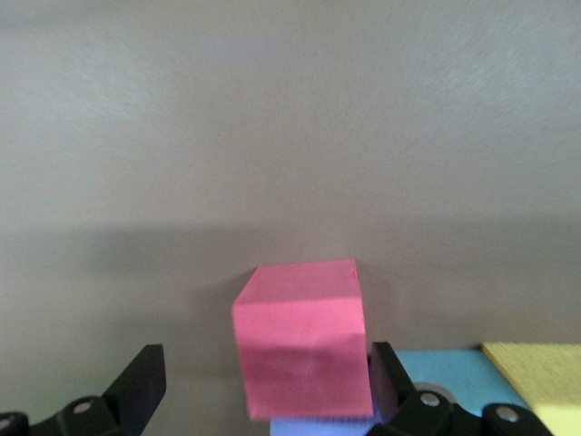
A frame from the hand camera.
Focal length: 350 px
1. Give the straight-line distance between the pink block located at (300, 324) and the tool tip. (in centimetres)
~2 centimetres
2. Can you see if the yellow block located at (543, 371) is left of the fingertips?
no
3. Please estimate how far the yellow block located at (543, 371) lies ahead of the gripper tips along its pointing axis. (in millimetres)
~14 millimetres
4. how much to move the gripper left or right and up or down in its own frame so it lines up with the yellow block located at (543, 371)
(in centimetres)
right: 14 centimetres and down: 2 centimetres
